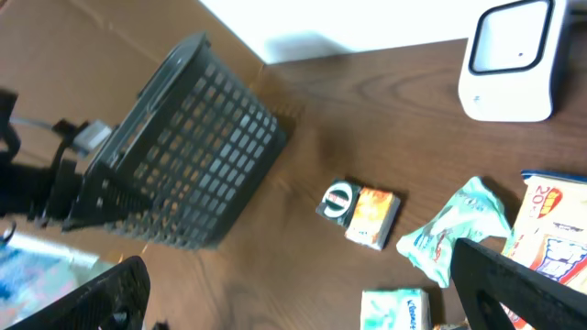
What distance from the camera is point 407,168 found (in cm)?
42.6

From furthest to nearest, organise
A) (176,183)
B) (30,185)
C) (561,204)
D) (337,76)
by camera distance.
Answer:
1. (337,76)
2. (176,183)
3. (30,185)
4. (561,204)

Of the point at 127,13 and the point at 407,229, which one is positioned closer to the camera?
the point at 407,229

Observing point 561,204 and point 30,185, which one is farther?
point 30,185

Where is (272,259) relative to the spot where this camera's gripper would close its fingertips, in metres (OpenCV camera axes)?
(-0.031, 0.134, 0.426)

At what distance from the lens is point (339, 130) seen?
573 millimetres

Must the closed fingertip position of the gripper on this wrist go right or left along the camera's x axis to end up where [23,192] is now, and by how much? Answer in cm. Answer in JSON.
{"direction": "left", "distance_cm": 27.7}

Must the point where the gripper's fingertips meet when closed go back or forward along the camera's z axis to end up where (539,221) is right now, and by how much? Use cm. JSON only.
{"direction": "forward", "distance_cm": 15.0}

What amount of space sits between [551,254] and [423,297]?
123mm

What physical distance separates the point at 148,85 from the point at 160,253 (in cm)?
46.6

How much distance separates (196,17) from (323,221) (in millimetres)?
729

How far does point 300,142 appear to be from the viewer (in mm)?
644

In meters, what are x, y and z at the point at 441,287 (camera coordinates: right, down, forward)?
(0.153, 0.125, 0.299)

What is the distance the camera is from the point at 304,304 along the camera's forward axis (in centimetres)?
42.9

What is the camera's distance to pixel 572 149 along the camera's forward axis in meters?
0.302

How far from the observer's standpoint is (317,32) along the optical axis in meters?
0.691

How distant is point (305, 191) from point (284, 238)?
3.71 inches

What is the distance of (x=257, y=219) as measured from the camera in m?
0.611

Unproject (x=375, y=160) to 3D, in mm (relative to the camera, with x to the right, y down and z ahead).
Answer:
(135, -4, 474)

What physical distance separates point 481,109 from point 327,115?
1.003 feet

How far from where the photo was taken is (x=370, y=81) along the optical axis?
0.585 meters

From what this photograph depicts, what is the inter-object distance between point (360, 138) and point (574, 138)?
27.7 centimetres

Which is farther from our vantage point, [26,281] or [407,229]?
[26,281]

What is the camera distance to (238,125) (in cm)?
59.4

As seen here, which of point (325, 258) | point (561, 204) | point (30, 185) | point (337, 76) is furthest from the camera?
point (337, 76)

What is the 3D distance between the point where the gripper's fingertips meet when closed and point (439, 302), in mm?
293

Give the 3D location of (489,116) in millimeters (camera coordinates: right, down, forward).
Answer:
(248, -58, 368)
